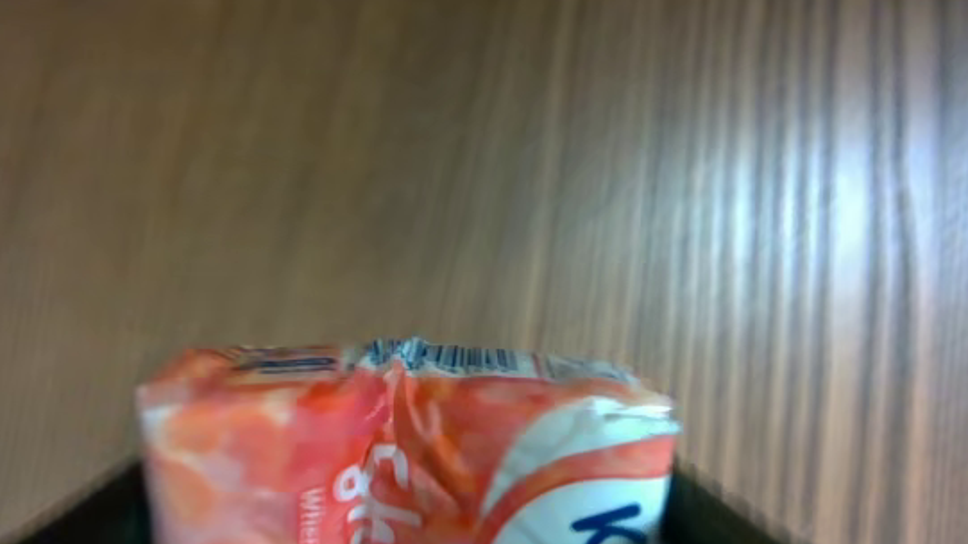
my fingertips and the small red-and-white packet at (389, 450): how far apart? About 29 millimetres.
